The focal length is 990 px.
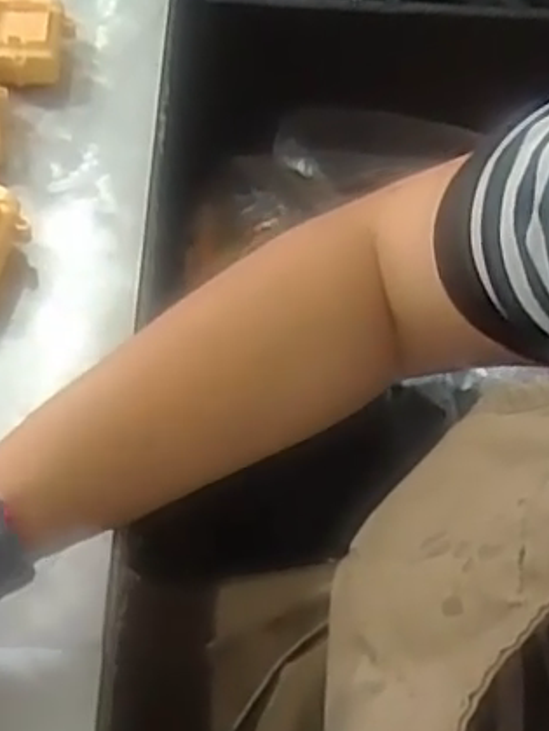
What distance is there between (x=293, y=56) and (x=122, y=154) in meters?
0.34

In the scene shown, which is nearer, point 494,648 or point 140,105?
point 494,648

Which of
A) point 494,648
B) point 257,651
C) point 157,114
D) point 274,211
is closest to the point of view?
point 494,648

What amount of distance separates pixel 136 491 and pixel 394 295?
0.405 ft

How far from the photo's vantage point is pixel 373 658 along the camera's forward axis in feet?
1.03

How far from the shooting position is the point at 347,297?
1.254ft

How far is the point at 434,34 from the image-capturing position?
2.904ft

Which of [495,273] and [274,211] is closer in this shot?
[495,273]

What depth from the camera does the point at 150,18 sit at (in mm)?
697

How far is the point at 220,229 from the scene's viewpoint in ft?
2.96

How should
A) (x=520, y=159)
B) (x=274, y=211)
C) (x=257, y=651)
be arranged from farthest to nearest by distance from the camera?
(x=274, y=211) > (x=257, y=651) > (x=520, y=159)

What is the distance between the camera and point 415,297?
0.38 meters

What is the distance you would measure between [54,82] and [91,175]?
0.08m

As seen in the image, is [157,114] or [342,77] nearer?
[157,114]

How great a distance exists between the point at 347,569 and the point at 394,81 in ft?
2.15

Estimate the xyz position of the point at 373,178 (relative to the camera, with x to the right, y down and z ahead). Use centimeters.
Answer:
(9.5, -17.9, 97.6)

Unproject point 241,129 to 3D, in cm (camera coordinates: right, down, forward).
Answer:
(-3.0, -21.1, 91.3)

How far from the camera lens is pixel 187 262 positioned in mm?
935

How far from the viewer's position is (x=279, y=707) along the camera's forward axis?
0.42m

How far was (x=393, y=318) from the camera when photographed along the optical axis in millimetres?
387

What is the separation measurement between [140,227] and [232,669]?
249mm

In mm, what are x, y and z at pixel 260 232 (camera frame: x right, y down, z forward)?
(-13, -116, 891)
